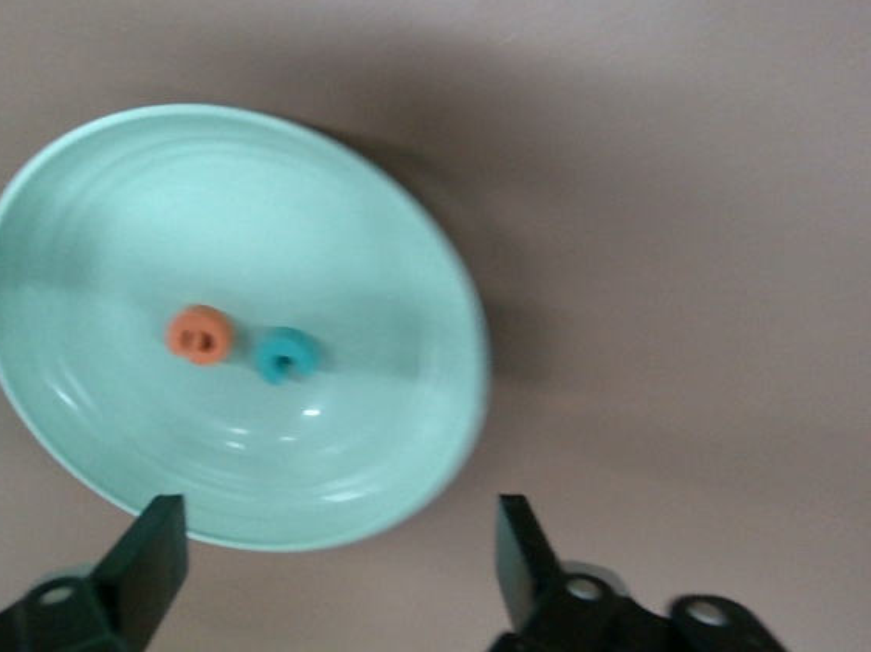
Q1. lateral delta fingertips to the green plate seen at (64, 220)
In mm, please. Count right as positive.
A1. -110

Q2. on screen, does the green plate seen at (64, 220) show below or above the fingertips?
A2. above

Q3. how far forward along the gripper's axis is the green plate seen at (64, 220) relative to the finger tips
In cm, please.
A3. 7.0

